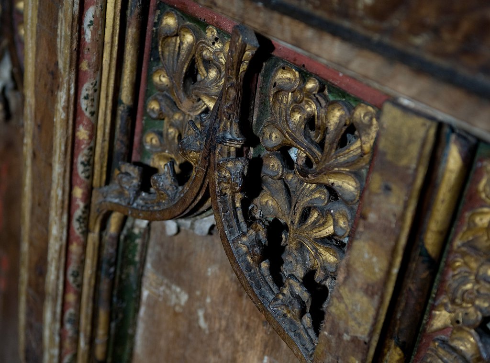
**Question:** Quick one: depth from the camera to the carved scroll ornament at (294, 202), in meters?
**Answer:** Roughly 0.789 meters.

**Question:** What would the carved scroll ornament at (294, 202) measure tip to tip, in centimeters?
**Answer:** I'd put the carved scroll ornament at (294, 202) at 22.0 centimeters.

